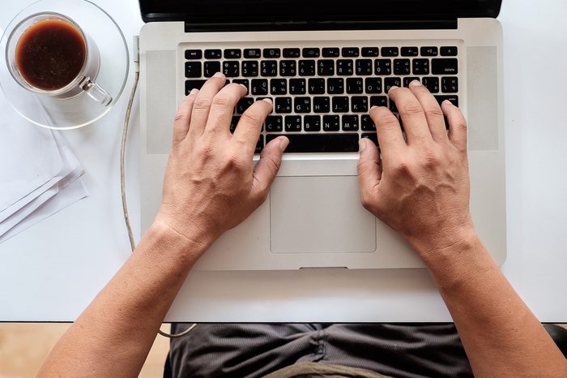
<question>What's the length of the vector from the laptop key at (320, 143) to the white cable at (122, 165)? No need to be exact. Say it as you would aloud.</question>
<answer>eight inches</answer>
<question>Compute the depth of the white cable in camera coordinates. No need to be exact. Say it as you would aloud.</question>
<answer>twenty-six inches</answer>
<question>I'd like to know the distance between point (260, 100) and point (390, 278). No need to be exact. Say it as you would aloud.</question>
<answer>nine inches</answer>
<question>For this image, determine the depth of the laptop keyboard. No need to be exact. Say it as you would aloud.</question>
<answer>twenty-five inches</answer>
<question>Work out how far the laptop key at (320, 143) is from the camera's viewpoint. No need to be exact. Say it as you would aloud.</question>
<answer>twenty-five inches</answer>
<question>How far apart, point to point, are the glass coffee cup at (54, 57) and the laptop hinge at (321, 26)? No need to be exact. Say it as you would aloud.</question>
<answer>eleven inches</answer>
